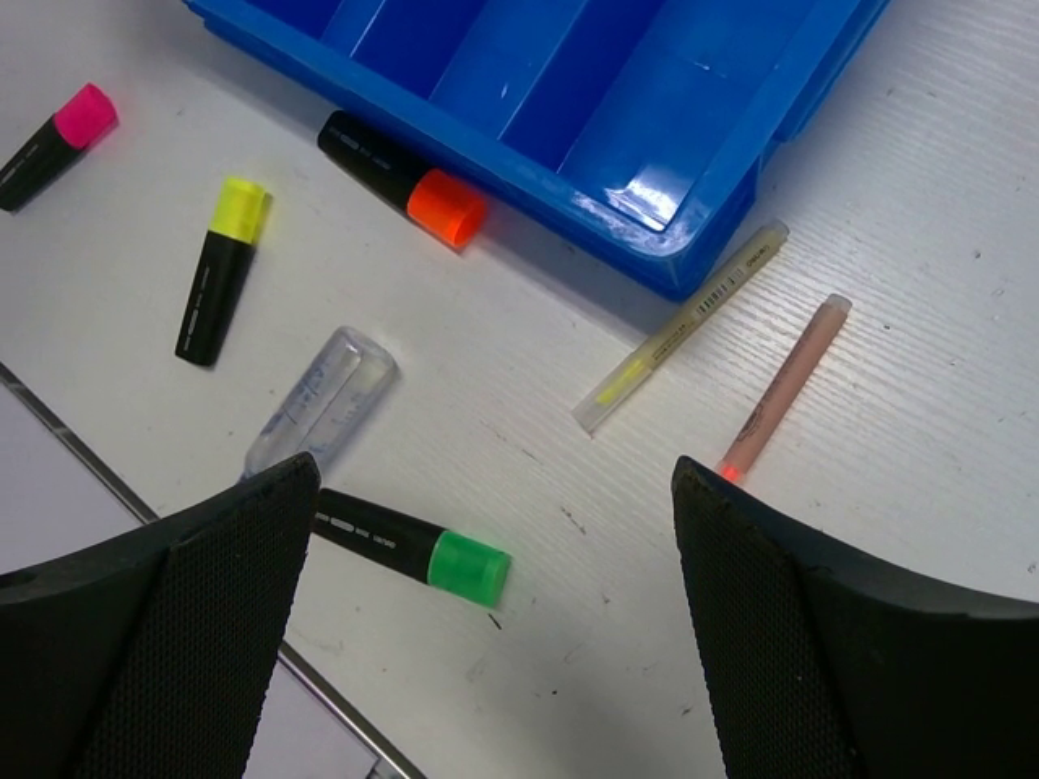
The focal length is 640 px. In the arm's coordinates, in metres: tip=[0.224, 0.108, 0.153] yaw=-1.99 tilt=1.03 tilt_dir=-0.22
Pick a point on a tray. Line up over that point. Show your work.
Tray: at (650, 195)
Where the gripper would land: (606, 470)
Gap right in the picture ≈ 0.023 m
Gap up in the picture ≈ 0.121 m
Picture right, in the arm's axes = (cos(yaw), sin(yaw)) = (cos(-1.99), sin(-1.99)) = (-0.407, -0.913)
Picture up, in the arm's axes = (-sin(yaw), cos(yaw)) = (0.913, -0.407)
Move = gap right · picture right + gap up · picture up = 0.023 · (-0.407, -0.913) + 0.121 · (0.913, -0.407) = (0.101, -0.070) m
Goal = tip + move = (0.224, 0.108) + (0.101, -0.070) = (0.325, 0.038) m
Length of the move = √(0.101² + (-0.070)²) = 0.123 m
Lined up already (within 0.02 m)? 0.123 ≥ 0.02, so no
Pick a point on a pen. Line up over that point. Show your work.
Pen: at (395, 539)
Where the gripper would land: (606, 470)
Gap right in the picture ≈ -0.097 m
Gap up in the picture ≈ -0.033 m
Picture right, in the arm's axes = (cos(yaw), sin(yaw)) = (cos(-1.99), sin(-1.99)) = (-0.407, -0.913)
Picture up, in the arm's axes = (-sin(yaw), cos(yaw)) = (0.913, -0.407)
Move = gap right · picture right + gap up · picture up = -0.097 · (-0.407, -0.913) + (-0.033) · (0.913, -0.407) = (0.009, 0.102) m
Goal = tip + move = (0.224, 0.108) + (0.009, 0.102) = (0.233, 0.210) m
Length of the move = √(0.009² + 0.102²) = 0.102 m
Lined up already (within 0.02 m)? 0.102 ≥ 0.02, so no
